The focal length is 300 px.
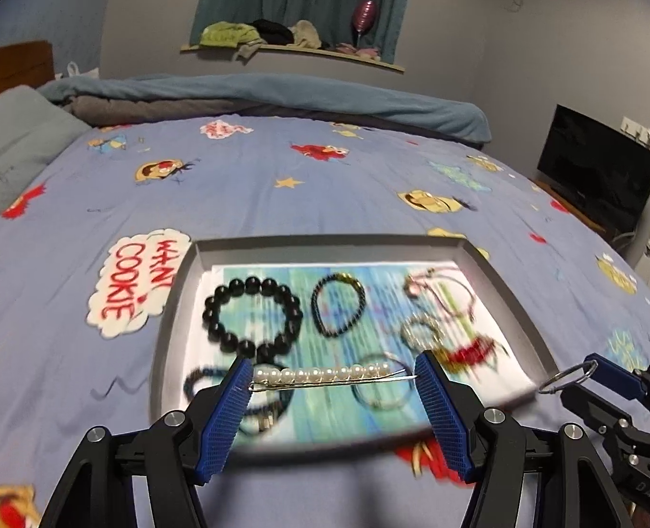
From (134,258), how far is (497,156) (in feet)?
7.221

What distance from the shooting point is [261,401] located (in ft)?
0.583

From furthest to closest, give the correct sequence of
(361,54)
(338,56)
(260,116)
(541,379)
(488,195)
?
(361,54) → (338,56) → (260,116) → (488,195) → (541,379)

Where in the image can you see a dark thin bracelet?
[338, 306]

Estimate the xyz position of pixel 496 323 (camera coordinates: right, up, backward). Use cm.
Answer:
(17.2, -5.7, -25.5)

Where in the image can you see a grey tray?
(178,304)

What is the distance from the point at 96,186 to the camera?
0.394 metres

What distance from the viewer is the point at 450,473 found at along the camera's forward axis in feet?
0.464

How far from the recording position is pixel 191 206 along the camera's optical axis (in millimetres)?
371

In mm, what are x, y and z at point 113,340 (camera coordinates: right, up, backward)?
(-174, -58, -189)

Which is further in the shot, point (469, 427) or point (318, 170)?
point (318, 170)

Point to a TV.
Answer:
(599, 165)

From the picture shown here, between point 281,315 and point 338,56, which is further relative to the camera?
point 338,56

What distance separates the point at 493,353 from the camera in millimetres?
226

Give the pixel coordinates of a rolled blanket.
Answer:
(264, 98)

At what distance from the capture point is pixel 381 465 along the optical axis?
5.85 inches

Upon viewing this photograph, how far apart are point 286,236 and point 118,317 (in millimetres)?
174

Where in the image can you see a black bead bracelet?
[252,316]

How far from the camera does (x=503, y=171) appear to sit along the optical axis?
811 millimetres

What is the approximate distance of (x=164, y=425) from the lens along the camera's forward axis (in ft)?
0.205

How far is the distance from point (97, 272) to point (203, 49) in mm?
2040

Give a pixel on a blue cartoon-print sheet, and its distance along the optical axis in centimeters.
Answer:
[288, 194], 43.5 centimeters

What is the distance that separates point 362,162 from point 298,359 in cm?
49.7
